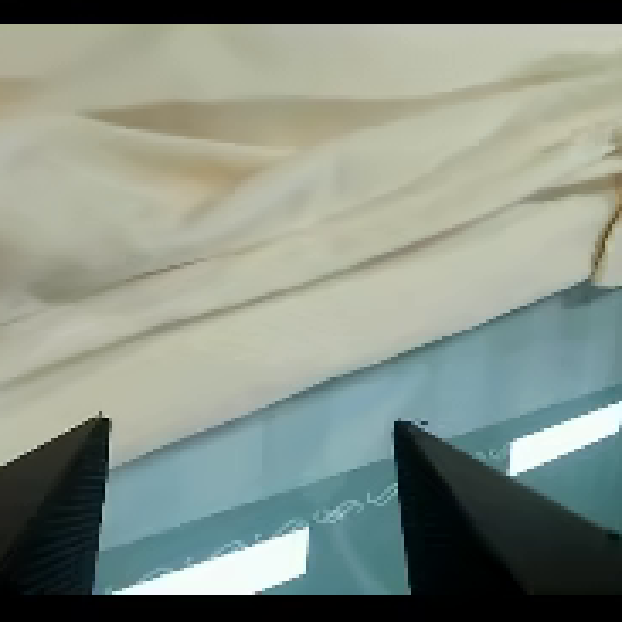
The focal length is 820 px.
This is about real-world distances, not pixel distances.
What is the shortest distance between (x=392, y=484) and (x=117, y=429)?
0.17 metres

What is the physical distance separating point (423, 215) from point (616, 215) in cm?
20.2

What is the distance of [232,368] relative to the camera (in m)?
0.30

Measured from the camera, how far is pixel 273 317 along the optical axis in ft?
1.03

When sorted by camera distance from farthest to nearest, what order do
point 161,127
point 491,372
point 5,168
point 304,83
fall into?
point 491,372
point 304,83
point 161,127
point 5,168

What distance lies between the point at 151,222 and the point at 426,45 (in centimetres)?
15.9

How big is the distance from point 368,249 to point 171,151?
0.365 ft

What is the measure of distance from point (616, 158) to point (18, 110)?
0.39 metres

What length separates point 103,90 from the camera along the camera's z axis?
24.6 centimetres

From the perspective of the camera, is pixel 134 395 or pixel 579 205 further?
pixel 579 205

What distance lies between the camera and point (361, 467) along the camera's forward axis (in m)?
0.37

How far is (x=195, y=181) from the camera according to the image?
0.28 metres

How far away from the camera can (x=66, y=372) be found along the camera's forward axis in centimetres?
25.3

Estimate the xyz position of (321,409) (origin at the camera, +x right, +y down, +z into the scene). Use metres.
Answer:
(0.004, 0.042, 0.346)

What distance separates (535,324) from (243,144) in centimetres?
24.2

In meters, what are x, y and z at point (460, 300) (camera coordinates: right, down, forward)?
(0.073, -0.005, 0.407)

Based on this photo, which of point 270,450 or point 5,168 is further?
point 270,450

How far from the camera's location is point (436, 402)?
0.41m

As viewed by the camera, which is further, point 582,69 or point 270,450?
point 582,69

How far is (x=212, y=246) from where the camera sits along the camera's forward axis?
28.7 cm

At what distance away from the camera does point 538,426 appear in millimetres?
493

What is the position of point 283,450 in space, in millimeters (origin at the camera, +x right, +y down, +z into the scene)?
(-11, 57, 333)

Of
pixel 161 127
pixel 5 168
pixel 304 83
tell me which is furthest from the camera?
pixel 304 83
